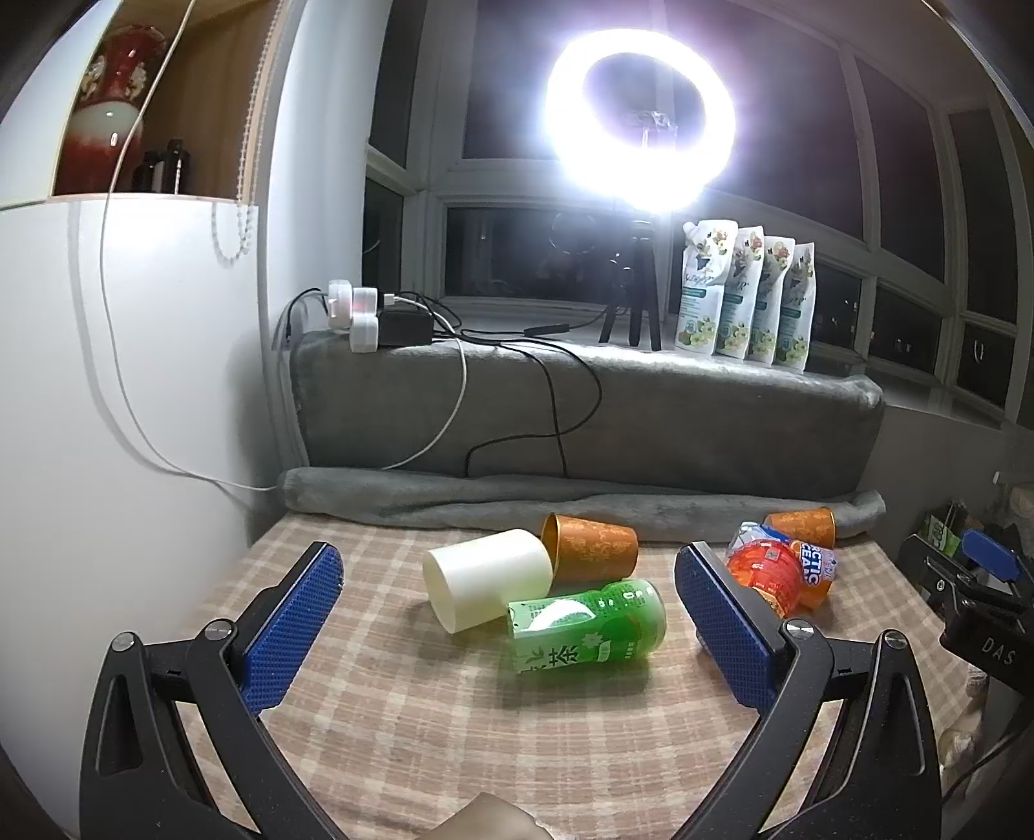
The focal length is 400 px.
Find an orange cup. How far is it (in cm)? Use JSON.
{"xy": [587, 552], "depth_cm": 33.1}
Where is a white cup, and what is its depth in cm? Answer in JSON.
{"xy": [472, 579], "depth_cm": 27.9}
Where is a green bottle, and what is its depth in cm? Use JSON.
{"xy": [615, 622], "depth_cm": 24.8}
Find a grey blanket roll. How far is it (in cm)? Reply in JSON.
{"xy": [371, 497], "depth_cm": 42.0}
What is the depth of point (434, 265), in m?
1.064
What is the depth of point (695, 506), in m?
0.405
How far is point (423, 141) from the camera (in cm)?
89.2
